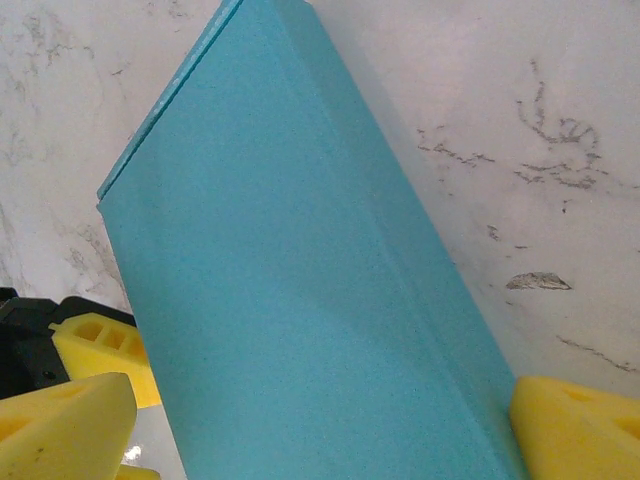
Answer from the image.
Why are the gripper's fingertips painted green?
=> They aren't green; they're yellow.
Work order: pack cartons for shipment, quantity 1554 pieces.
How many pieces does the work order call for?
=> 1554 pieces
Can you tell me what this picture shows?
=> A plain blue box-like object sits between yellow gripper fingers on a pale surface with dark, vein-like markings.
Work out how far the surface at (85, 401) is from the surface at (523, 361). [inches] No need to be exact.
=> 4 inches
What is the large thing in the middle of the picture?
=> It is a plain blue box-like object with flat sides.
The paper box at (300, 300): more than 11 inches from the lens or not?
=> No
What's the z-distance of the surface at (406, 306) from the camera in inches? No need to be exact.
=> 4 inches
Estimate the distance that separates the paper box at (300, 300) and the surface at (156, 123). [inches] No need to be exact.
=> 4 inches
